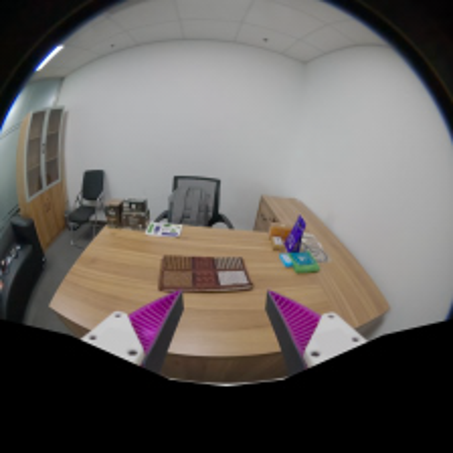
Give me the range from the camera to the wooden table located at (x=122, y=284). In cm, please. 55.2 centimetres
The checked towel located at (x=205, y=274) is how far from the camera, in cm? 67.0 centimetres
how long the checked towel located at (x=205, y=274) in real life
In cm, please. 34.6 centimetres
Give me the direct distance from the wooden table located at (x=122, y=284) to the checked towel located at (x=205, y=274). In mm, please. 330 millimetres
